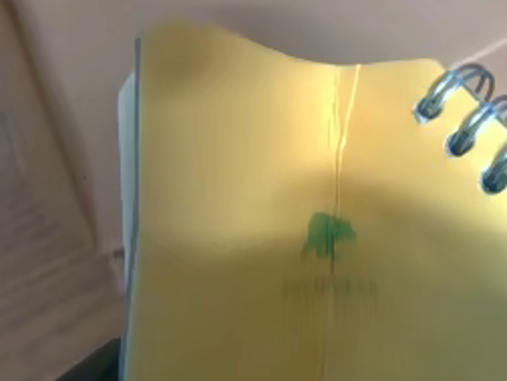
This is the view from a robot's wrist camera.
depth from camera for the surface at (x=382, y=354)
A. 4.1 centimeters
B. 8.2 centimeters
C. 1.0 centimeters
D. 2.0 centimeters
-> B. 8.2 centimeters
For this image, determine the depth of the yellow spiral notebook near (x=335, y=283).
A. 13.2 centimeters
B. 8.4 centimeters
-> B. 8.4 centimeters
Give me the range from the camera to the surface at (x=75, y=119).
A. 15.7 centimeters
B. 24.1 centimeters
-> B. 24.1 centimeters
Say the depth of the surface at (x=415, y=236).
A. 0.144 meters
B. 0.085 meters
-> B. 0.085 meters
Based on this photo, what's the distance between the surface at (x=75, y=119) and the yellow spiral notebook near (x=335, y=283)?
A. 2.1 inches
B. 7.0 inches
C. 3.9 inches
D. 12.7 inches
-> B. 7.0 inches
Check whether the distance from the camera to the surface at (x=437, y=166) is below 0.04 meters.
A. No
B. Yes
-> A. No
